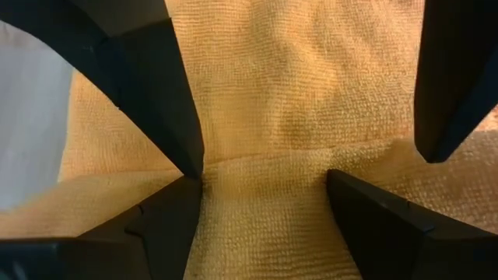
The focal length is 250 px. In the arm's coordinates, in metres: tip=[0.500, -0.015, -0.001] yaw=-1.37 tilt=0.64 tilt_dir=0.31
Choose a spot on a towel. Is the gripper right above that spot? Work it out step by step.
Towel: at (301, 65)
Where the gripper would land: (273, 183)
Gap right in the picture ≈ 0.015 m
Gap up in the picture ≈ 0.058 m
Picture right, in the arm's axes = (cos(yaw), sin(yaw)) = (cos(-1.37), sin(-1.37)) = (0.199, -0.980)
Picture up, in the arm's axes = (-sin(yaw), cos(yaw)) = (0.980, 0.199)
Move = gap right × picture right + gap up × picture up = 0.015 × (0.199, -0.980) + 0.058 × (0.980, 0.199) = (0.060, -0.003) m
Goal = tip + move = (0.500, -0.015) + (0.060, -0.003) = (0.560, -0.018) m
Length of the move = √(0.060² + (-0.003)²) = 0.060 m
Lined up (within 0.02 m)? 0.060 ≥ 0.02, so no
